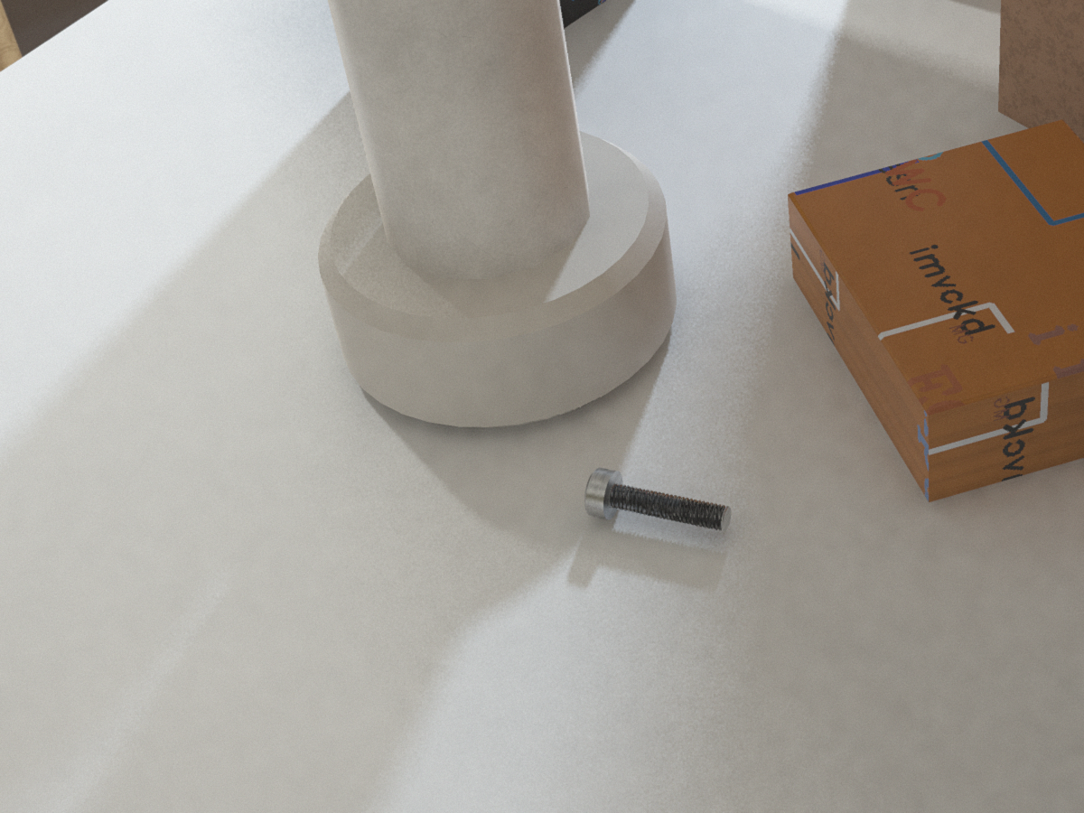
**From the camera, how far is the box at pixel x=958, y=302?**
17in.

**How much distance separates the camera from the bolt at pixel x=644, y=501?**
16in.

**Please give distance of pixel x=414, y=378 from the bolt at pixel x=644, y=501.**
3in.

